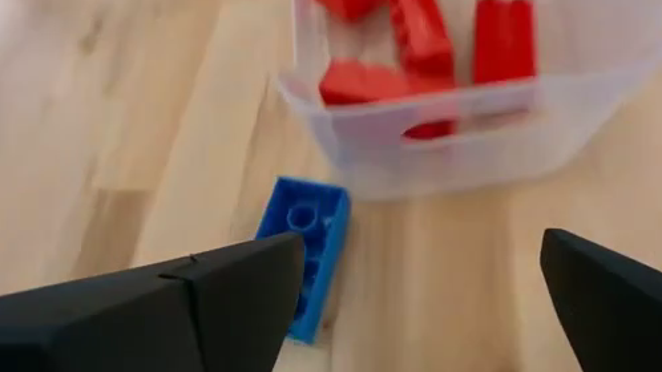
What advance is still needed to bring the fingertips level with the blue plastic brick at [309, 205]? About 0.08 metres
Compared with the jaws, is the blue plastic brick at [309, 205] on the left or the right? Left
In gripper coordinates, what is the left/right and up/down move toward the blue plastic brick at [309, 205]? Left by 0.04 metres, down by 0.02 metres
